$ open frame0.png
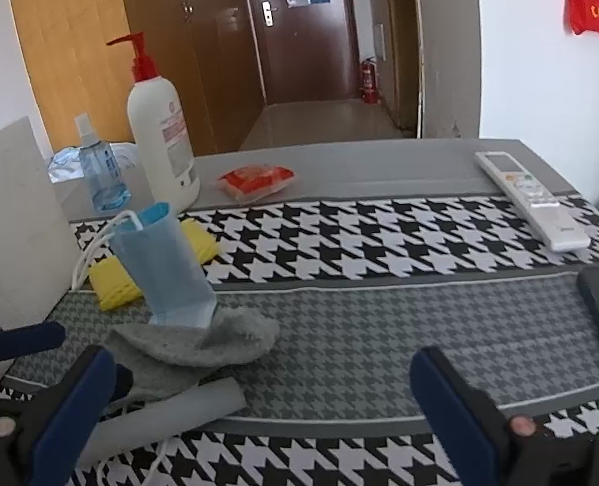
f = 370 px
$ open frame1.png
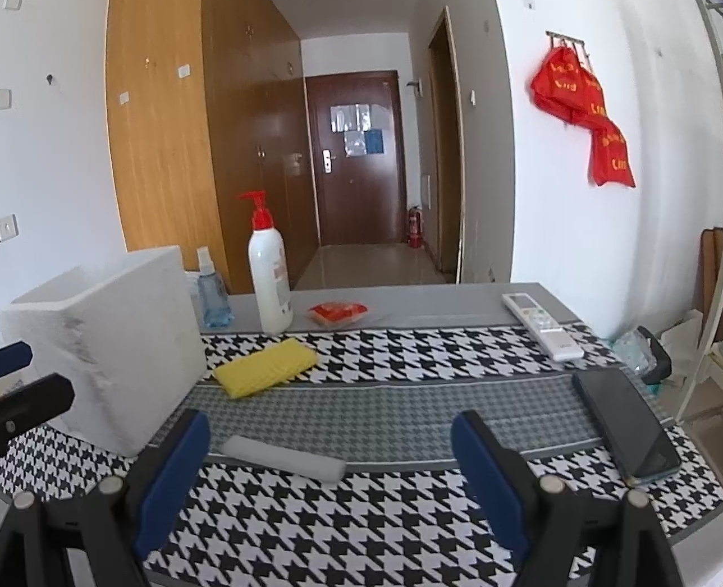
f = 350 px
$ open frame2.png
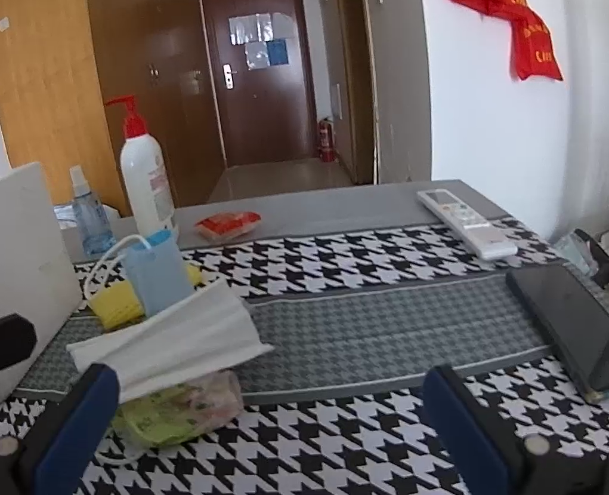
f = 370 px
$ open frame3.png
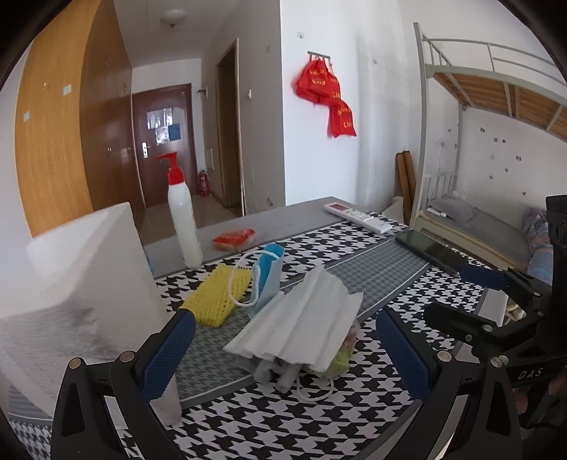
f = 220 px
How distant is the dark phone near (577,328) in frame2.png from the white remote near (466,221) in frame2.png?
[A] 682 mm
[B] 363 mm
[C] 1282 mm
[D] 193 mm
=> D
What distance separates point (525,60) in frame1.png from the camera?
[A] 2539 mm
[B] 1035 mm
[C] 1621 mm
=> B
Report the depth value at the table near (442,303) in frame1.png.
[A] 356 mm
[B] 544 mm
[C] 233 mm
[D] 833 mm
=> B
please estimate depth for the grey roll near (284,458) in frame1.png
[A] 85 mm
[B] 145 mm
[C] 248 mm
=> C
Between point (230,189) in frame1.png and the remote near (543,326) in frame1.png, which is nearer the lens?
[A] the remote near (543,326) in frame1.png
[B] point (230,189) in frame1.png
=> A
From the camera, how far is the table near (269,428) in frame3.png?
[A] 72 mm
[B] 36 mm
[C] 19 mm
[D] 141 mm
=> D
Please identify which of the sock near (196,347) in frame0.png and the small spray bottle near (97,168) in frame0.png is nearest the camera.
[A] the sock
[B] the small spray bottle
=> A
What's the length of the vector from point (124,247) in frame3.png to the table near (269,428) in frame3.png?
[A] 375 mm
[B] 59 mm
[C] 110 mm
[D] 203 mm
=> D
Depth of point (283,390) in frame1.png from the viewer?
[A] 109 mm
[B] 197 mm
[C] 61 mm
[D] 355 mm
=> D
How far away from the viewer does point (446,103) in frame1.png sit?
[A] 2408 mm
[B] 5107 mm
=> A
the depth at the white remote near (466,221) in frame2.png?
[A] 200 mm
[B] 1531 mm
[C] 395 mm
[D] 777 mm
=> C
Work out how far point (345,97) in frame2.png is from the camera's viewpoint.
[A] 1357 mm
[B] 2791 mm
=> B
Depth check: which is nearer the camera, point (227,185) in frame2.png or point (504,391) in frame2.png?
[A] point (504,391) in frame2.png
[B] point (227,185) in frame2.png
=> A
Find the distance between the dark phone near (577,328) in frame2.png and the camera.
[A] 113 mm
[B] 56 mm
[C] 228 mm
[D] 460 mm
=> C
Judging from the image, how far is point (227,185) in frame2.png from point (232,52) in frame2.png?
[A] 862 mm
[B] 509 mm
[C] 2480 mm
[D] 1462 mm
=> D
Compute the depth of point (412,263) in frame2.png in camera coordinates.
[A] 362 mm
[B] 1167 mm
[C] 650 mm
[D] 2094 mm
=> A
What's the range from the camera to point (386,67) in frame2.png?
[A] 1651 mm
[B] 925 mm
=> A
